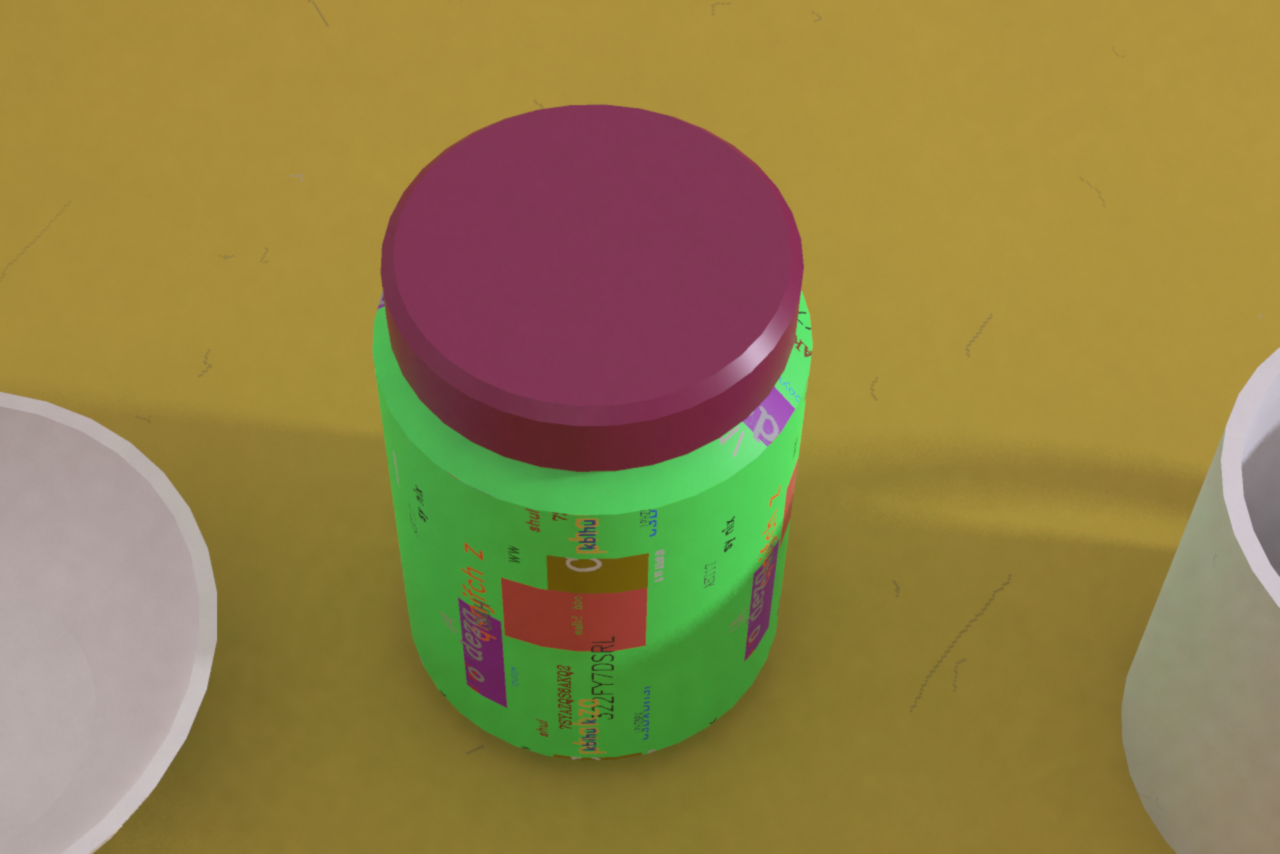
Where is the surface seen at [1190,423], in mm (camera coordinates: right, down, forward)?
(108, -1, 424)

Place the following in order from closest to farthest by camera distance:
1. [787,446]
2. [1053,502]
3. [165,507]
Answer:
[787,446] < [165,507] < [1053,502]

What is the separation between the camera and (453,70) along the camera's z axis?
0.48 meters

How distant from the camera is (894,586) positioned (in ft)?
1.31

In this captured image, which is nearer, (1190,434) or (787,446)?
(787,446)

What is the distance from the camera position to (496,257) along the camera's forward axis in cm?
31.3

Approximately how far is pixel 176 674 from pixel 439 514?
0.07 m

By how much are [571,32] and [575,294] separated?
0.627 ft

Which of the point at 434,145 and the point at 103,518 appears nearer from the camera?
the point at 103,518

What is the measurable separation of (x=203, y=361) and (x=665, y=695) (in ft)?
0.42

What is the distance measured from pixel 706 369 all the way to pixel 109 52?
0.23m

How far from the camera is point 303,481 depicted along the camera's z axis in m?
0.41

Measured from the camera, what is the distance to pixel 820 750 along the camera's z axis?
380 millimetres

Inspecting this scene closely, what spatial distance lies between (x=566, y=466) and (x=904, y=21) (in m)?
0.22

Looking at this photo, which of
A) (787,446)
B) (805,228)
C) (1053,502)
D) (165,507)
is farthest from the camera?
(805,228)

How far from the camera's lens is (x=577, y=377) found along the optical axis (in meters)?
0.30

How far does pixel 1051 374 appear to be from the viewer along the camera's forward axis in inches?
16.95

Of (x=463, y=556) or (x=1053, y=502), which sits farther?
(x=1053, y=502)

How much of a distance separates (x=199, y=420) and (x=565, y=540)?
0.13m

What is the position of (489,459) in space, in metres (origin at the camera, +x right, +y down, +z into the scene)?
(-0.022, 0.005, 0.312)

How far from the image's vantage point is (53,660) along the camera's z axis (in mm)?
384

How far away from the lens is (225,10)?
489 millimetres

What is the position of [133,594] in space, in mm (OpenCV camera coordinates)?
(-90, 30, 381)
